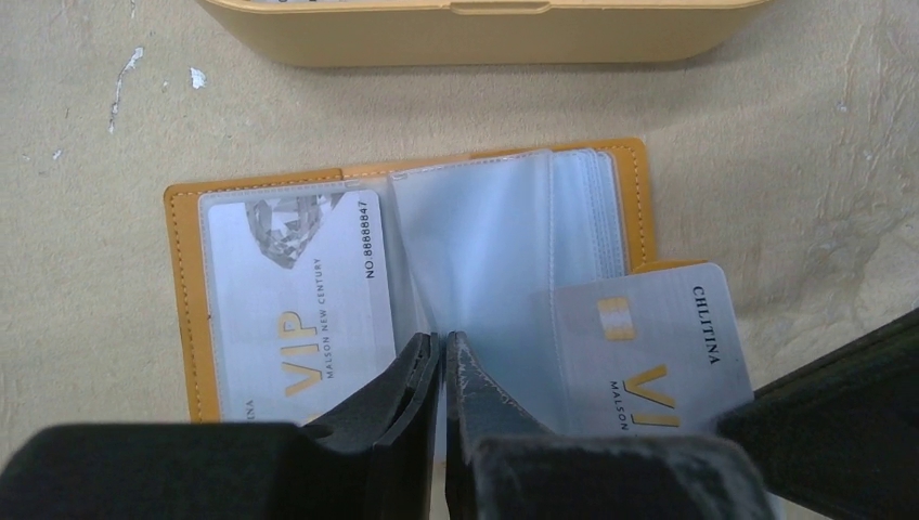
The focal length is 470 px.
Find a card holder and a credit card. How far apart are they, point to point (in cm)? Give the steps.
Card holder: pixel (365, 178), depth ≈ 15.7 cm
Credit card: pixel (292, 238), depth ≈ 14.7 cm
Gap across the image ≈ 3.0 cm
Depth gap = 15.7 - 14.7 = 1.0 cm
Straight-line distance = sqrt(gap across the image^2 + depth gap^2) = sqrt(3.0^2 + 1.0^2) = 3.2 cm
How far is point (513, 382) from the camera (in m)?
0.148
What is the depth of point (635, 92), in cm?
16.0
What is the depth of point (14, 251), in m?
0.155
